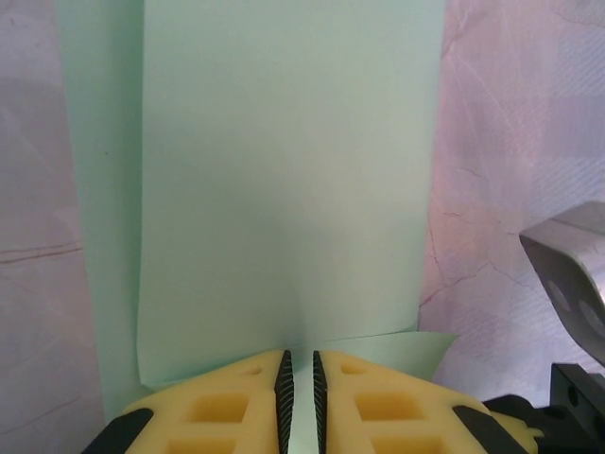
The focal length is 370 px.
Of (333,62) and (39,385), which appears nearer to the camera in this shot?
(39,385)

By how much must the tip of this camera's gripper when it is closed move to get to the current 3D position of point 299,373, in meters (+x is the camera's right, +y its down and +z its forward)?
(0.000, 0.004, 0.006)

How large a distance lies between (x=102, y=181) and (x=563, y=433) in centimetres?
14.1

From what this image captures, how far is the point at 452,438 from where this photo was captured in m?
0.054

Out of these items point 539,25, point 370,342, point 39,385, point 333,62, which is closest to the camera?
point 39,385

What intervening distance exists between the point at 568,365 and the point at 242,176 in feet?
0.458

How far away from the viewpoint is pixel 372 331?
0.377ft

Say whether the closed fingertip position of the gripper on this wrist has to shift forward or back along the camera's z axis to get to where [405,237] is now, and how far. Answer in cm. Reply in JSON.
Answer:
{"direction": "forward", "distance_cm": 2.4}

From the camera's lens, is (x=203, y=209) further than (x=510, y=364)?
No

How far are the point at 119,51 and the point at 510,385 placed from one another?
0.763ft

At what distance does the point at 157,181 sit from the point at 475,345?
154 millimetres

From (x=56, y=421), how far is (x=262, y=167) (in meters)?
0.060

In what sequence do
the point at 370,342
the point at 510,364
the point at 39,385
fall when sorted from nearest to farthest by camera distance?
the point at 39,385 < the point at 370,342 < the point at 510,364

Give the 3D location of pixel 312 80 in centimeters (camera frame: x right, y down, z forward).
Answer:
(0.4, -3.4, 8.5)

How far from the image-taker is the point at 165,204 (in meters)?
0.069

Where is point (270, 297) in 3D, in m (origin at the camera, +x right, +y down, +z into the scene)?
(-0.006, 0.016, 0.088)

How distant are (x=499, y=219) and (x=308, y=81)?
116mm

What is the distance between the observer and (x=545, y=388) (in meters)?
0.242

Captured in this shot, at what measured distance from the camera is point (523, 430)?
11.3cm

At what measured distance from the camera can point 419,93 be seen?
0.110 m

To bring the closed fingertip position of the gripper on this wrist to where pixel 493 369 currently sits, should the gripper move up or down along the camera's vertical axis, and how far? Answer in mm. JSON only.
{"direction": "down", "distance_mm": 34}

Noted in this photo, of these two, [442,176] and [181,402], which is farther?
[442,176]

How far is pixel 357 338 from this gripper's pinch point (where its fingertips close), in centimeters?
2.5

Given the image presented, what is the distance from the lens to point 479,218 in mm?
147

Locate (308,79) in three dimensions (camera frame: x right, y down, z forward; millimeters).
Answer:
(3, -34, 85)

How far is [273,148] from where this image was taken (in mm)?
82

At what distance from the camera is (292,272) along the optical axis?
9.1 centimetres
